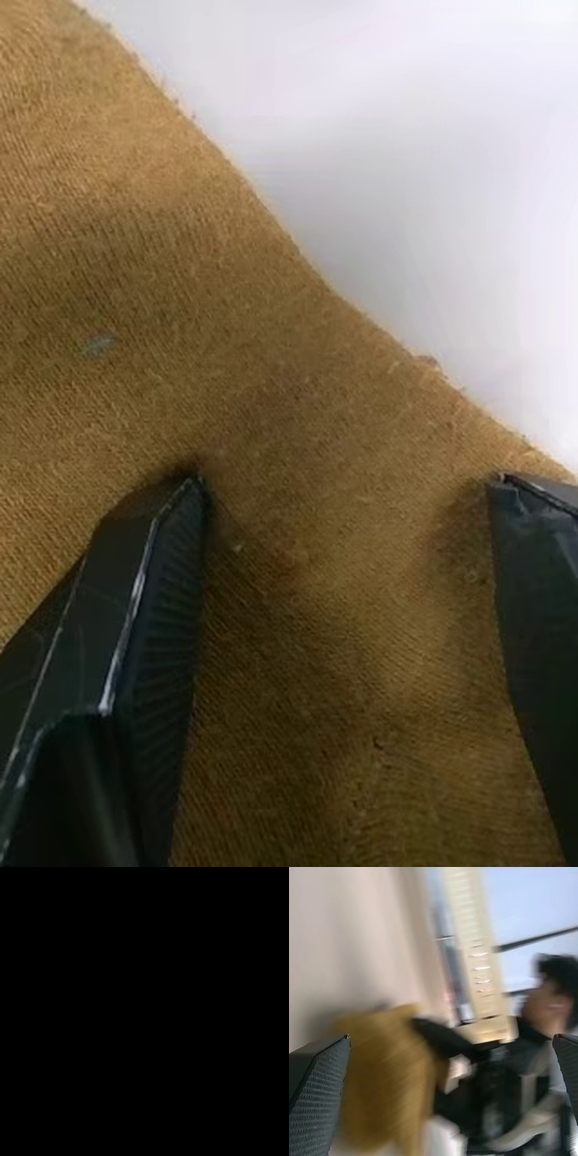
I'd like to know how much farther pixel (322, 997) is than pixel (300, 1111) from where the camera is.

7.4 cm

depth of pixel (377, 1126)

13.2 cm

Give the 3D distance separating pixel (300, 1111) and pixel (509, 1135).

19.5 cm

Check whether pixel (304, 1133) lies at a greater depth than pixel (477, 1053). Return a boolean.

false

